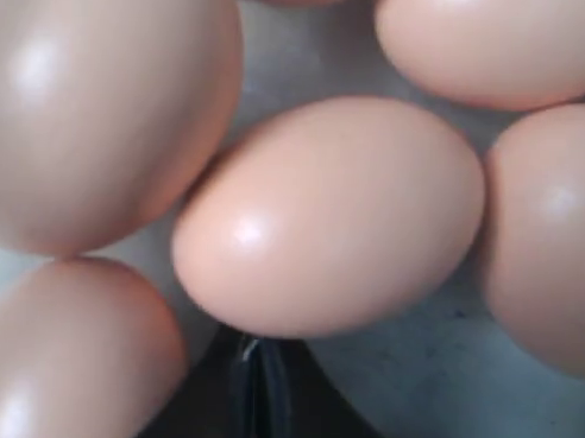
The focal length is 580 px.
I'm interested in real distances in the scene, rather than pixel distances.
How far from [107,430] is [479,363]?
0.309ft

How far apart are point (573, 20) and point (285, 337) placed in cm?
6.6

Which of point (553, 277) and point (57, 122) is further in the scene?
point (553, 277)

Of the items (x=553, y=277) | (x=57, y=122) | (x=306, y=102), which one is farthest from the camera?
(x=306, y=102)

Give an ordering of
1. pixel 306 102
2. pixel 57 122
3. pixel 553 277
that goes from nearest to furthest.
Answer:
pixel 57 122 → pixel 553 277 → pixel 306 102

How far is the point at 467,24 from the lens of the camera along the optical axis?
0.09 metres

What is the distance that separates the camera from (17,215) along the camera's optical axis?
0.266ft

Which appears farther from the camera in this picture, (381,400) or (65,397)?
(381,400)

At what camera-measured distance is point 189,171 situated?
0.291 feet

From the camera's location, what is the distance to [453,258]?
0.09 meters

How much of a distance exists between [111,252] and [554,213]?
89mm

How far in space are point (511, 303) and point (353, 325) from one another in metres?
0.03

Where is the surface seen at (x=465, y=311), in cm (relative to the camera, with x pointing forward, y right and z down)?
(14.2, 4.1, 2.2)

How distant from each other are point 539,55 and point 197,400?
0.07 m

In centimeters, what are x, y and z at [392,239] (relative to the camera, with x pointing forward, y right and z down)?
(8.5, 1.4, 0.3)

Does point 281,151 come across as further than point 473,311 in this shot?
No

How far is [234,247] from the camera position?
0.09m

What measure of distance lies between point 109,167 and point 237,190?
0.02m

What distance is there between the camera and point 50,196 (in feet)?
0.26

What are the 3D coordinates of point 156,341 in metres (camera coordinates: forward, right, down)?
(0.092, -0.022, 0.019)

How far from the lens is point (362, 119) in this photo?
0.296ft

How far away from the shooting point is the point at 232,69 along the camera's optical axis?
0.287 ft

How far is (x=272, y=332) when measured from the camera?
9.4cm
